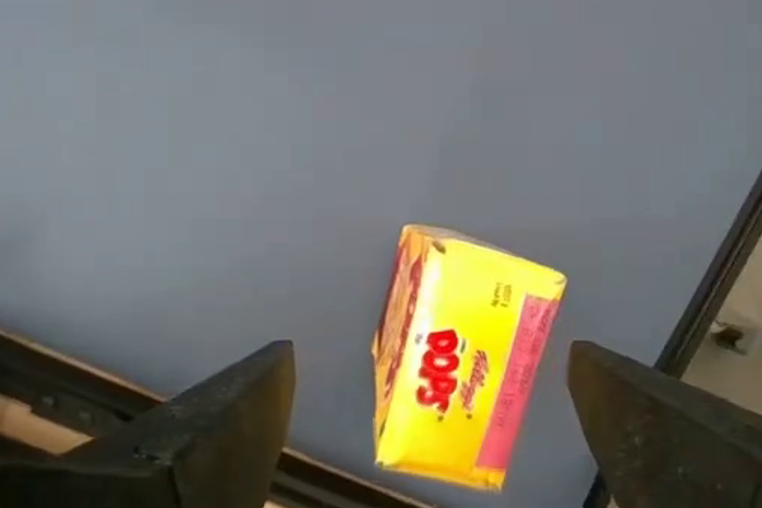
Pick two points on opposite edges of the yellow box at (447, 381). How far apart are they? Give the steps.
Real size ≈ 6.8 cm
Edge pixels: (421, 475), (487, 246)
Size in pixels = √((487 − 421)² + (475 − 246)²) = 238 px
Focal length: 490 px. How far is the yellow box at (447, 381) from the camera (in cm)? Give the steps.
Distance from the camera = focal length × real size ÷ size in pixels = 490 × 6.8 ÷ 238 = 14.0 cm
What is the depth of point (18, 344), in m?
0.254
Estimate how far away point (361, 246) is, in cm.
26.0
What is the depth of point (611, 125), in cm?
25.8
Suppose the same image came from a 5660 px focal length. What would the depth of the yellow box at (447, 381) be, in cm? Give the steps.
Distance from the camera = focal length × real size ÷ size in pixels = 5660 × 6.8 ÷ 238 = 161.7 cm
